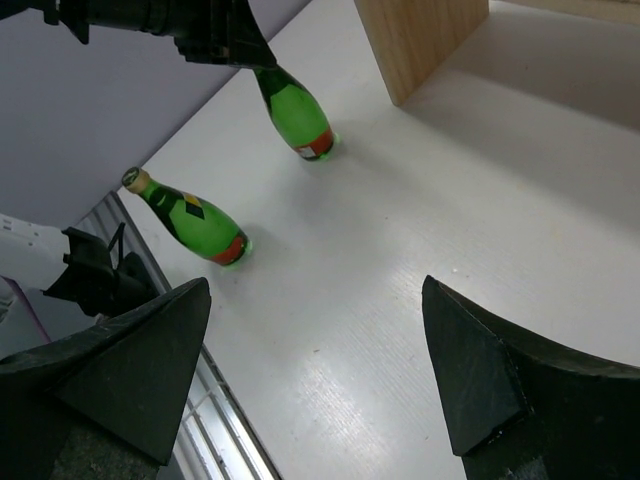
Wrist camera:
<question>you're the gripper. is the green bottle seen at (198, 224) less than 0.2 m from your fingertips?
A) No
B) Yes</question>
<answer>A</answer>
